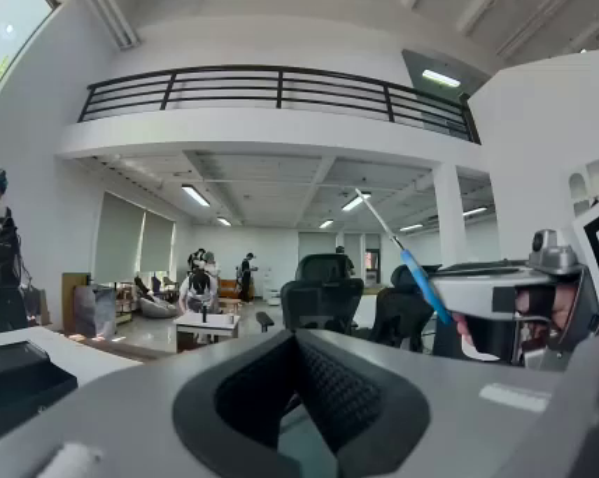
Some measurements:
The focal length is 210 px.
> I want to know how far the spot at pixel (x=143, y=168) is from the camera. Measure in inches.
about 119.9 inches
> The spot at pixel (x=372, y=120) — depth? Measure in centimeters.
about 224.4 centimeters
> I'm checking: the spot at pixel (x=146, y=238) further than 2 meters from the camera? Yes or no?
yes
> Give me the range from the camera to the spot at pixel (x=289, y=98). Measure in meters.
about 2.351 meters
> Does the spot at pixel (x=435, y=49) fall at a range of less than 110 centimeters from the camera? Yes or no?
no
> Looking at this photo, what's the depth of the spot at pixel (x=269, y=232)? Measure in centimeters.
about 619.5 centimeters
